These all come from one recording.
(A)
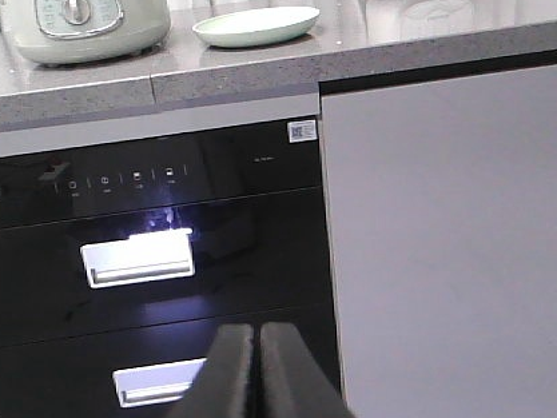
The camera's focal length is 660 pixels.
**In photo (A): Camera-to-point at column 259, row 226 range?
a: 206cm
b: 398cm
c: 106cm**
c

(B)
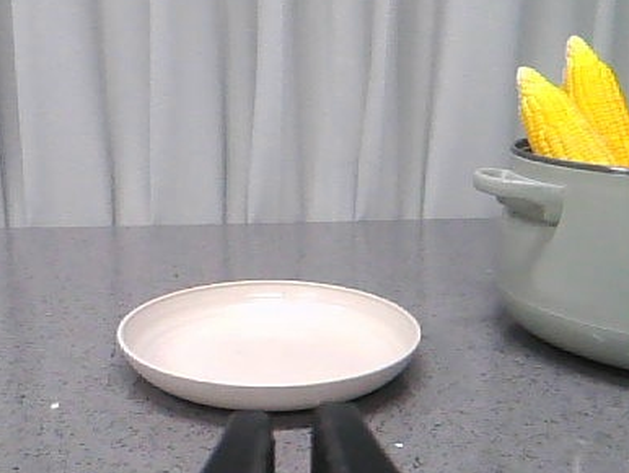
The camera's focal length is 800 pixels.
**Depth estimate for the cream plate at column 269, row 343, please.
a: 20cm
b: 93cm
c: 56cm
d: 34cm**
c

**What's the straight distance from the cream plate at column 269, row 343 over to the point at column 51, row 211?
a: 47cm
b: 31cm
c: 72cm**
a

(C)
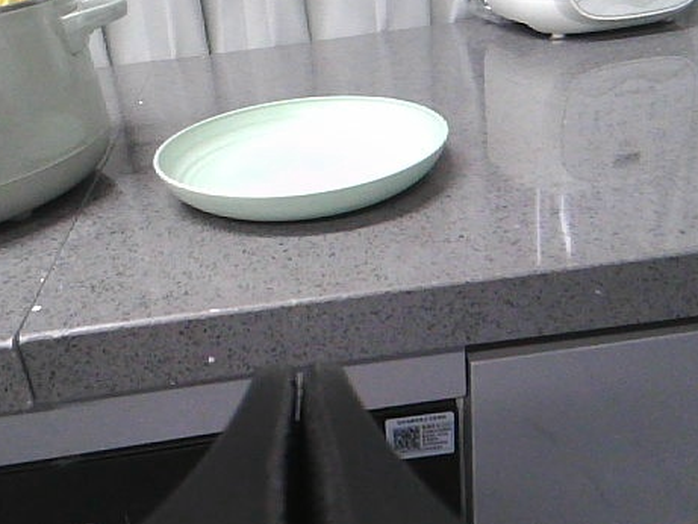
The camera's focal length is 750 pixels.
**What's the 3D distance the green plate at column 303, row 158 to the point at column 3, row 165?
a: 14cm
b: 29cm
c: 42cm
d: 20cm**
d

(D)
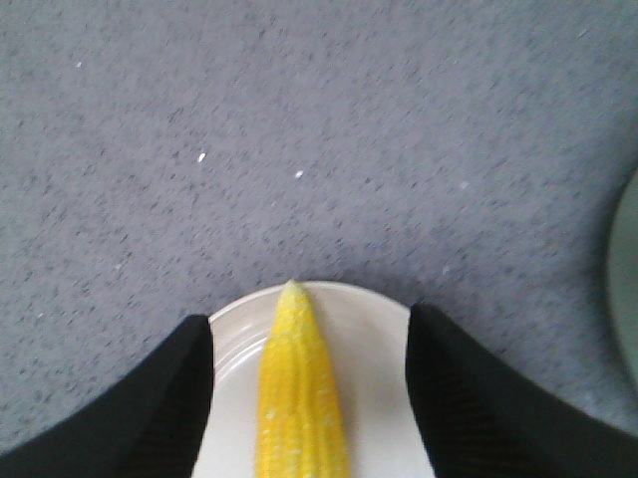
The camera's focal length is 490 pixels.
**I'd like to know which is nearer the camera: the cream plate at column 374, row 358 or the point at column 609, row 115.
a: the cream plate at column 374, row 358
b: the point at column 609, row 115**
a

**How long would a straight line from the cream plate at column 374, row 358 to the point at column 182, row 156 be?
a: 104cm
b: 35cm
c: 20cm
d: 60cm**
c

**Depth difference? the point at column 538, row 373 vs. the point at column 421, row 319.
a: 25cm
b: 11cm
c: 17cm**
c

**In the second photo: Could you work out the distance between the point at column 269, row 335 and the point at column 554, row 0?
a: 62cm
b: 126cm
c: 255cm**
a

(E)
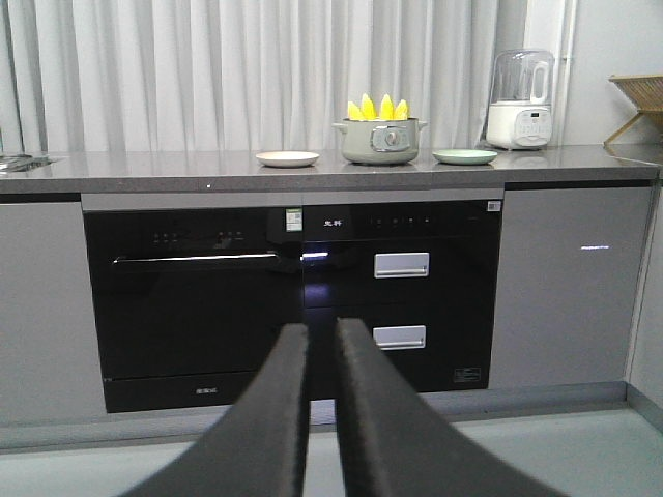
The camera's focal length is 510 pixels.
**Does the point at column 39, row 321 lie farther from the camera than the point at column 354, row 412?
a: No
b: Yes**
b

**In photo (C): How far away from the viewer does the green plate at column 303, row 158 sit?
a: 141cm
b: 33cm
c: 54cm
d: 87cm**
c

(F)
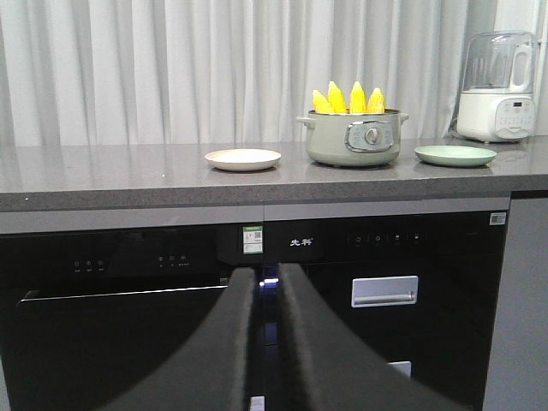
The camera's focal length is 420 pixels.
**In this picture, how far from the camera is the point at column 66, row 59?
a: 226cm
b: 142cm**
b

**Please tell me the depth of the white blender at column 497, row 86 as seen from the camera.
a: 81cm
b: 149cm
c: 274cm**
b

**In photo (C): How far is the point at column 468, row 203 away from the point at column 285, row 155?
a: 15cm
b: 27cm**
a

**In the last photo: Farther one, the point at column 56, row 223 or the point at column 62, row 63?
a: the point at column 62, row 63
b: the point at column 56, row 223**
a

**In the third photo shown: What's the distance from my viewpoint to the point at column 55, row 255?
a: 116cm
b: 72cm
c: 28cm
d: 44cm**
d

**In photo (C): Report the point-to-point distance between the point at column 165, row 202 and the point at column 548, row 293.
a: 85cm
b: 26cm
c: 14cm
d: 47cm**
b

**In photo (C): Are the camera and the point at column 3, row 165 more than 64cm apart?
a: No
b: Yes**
a

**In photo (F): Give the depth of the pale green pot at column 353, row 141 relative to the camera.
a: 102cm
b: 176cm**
a

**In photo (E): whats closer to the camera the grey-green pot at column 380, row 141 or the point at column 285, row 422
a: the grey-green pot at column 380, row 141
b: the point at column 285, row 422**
b

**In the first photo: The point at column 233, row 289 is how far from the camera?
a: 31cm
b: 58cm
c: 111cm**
c

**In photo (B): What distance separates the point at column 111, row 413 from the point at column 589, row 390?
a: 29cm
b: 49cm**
a

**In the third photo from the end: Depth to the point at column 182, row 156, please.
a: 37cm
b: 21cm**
a

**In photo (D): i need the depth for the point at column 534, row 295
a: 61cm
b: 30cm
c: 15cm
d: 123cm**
b

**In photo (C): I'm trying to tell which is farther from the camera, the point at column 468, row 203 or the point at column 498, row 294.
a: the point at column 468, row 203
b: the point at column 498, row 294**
a

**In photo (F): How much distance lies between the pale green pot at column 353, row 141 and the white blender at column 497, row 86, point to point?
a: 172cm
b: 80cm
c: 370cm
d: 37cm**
b

